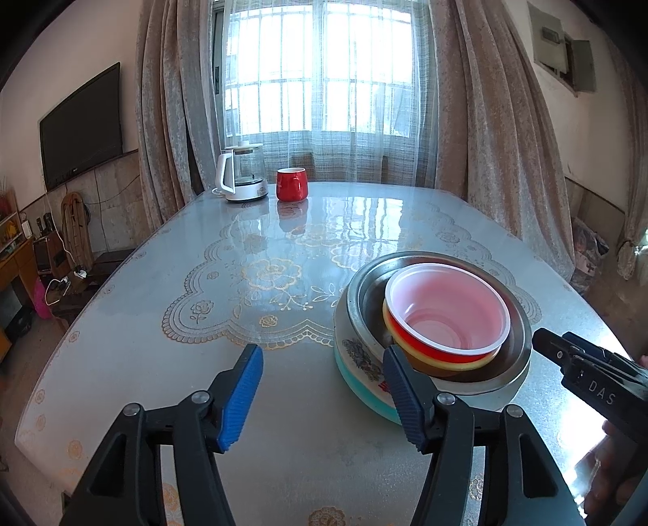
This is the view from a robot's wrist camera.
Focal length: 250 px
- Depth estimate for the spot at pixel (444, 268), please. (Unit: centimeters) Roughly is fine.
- about 23 cm
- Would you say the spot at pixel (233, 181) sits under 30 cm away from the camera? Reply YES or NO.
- NO
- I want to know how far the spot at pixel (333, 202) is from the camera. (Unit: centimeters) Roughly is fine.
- about 65 cm
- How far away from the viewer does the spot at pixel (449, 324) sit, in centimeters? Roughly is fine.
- about 23 cm
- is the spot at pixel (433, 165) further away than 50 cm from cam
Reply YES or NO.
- YES
